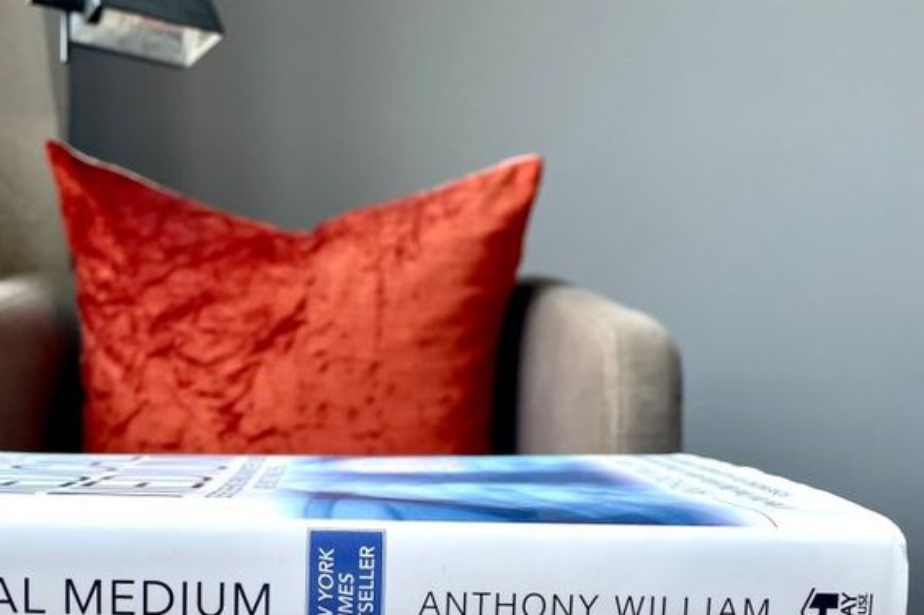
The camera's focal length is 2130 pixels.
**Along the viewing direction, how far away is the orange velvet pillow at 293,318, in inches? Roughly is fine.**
84 inches

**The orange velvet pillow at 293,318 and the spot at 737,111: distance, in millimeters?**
1022 millimeters

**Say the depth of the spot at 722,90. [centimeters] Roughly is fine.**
287 centimeters

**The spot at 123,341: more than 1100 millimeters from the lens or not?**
yes

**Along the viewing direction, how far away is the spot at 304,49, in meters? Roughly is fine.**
2.86 meters

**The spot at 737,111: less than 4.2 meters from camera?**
yes

